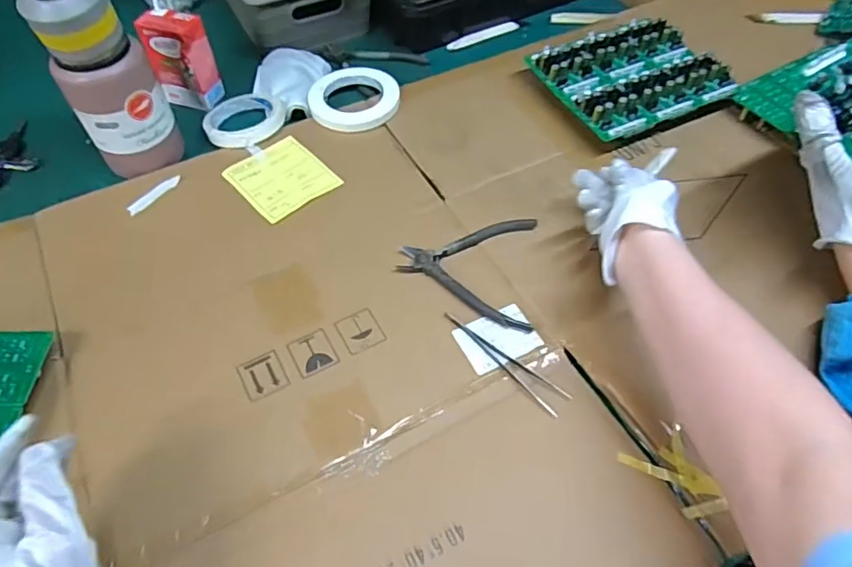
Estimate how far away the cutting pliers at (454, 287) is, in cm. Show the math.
Opposite edges: (398, 251), (533, 330)
Real size across the view ~ 15.5 cm
Size in the image = sqrt((533 - 398)**2 + (330 - 251)**2) = 156 px
Focal length ~ 550 px
Distance from the camera = focal length * real size / size in the image = 550 * 15.5 / 156 = 54.6 cm
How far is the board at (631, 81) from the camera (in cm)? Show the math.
Opposite edges: (527, 57), (736, 85)
Real size across the view ~ 26.5 cm
Size in the image = sqrt((736 - 527)**2 + (85 - 57)**2) = 211 px
Distance from the camera = focal length * real size / size in the image = 550 * 26.5 / 211 = 69.1 cm
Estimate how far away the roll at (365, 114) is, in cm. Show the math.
Opposite edges: (307, 99), (400, 99)
Real size across the view ~ 11.8 cm
Size in the image = 400 - 307 = 93 px
Distance from the camera = focal length * real size / size in the image = 550 * 11.8 / 93 = 69.8 cm
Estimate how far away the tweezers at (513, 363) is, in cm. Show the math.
Opposite edges: (447, 314), (568, 400)
Real size across the view ~ 13.4 cm
Size in the image = sqrt((568 - 447)**2 + (400 - 314)**2) = 148 px
Distance from the camera = focal length * real size / size in the image = 550 * 13.4 / 148 = 49.8 cm
